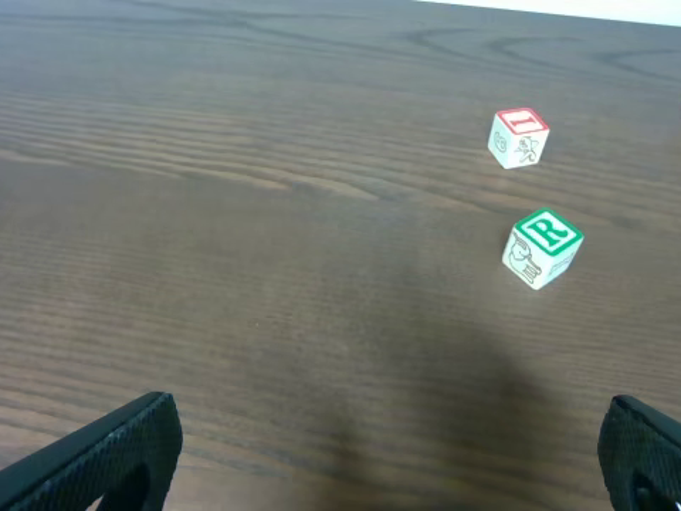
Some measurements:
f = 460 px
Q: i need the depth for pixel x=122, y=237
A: approximately 300 millimetres
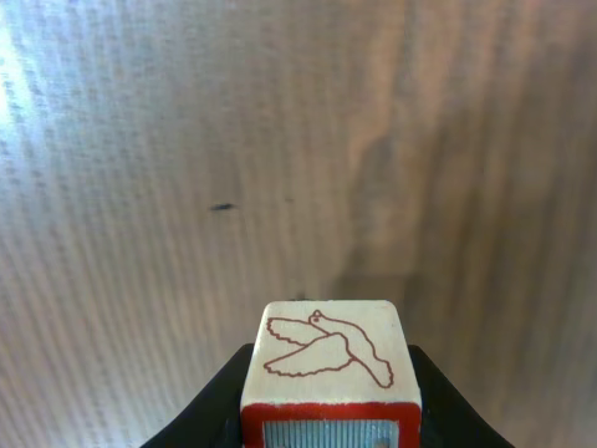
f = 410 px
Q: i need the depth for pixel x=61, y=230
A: approximately 118 millimetres
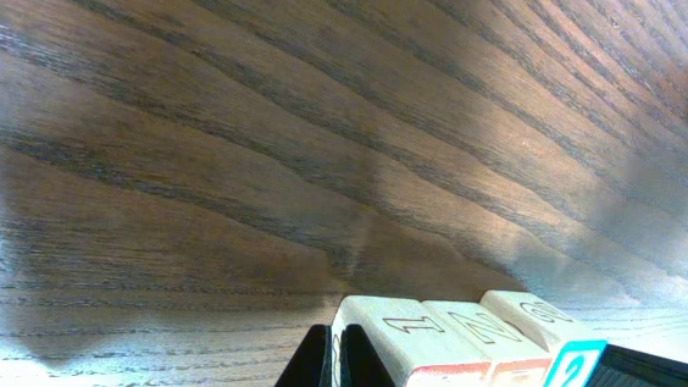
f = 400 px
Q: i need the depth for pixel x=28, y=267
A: approximately 69 millimetres
